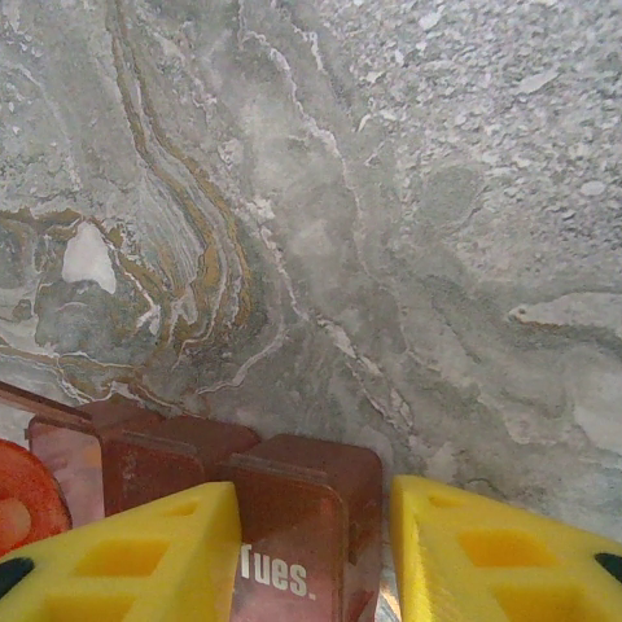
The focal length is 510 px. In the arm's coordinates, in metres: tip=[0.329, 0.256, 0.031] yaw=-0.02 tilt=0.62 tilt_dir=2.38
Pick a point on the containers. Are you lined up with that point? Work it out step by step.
Containers: pixel (165, 454)
Spot straight below the gripper: (314, 503)
Error right in the picture ≈ -0.031 m
Error up in the picture ≈ 0.007 m
Picture right, in the arm's axes = (cos(yaw), sin(yaw)) = (cos(-0.02), sin(-0.02)) = (1.000, -0.020)
Picture up, in the arm's axes = (-sin(yaw), cos(yaw)) = (0.020, 1.000)
Move = error right × picture right + error up × picture up = -0.031 × (1.000, -0.020) + 0.007 × (0.020, 1.000) = (-0.031, 0.008) m
Goal = tip + move = (0.329, 0.256) + (-0.031, 0.008) = (0.298, 0.264) m
Length of the move = √((-0.031)² + 0.008²) = 0.032 m
Lined up (within 0.02 m)? 0.032 ≥ 0.02, so no
